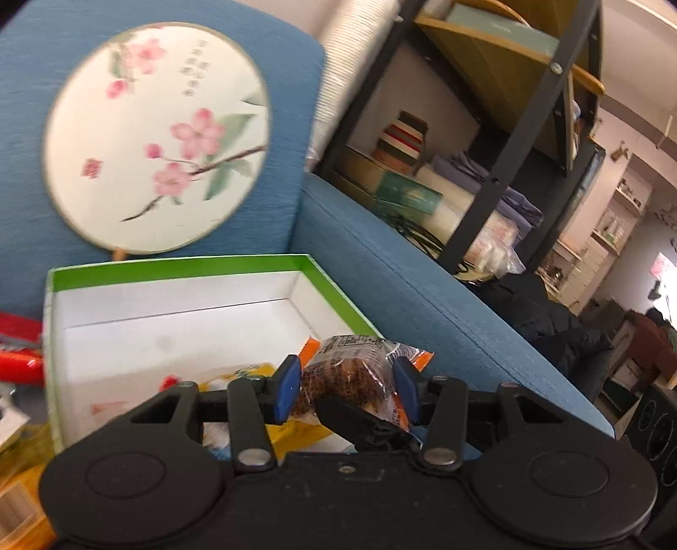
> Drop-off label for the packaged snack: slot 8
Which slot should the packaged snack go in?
The packaged snack should go in slot 8.
> Taking depth into account, what's the distance between the armrest near (423, 288) and the black metal shelf near (508, 169), in millimetres? Reply in plain English.
The armrest near (423, 288) and the black metal shelf near (508, 169) sit about 186 mm from each other.
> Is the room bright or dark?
Bright
> Say the depth of the open green-rimmed box near (182, 267). Report lengths in millimetres. Reply in plain English.
The camera sees the open green-rimmed box near (182, 267) at a depth of 260 mm.
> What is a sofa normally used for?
Sitting and relaxing
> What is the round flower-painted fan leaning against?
The blue sofa's backrest
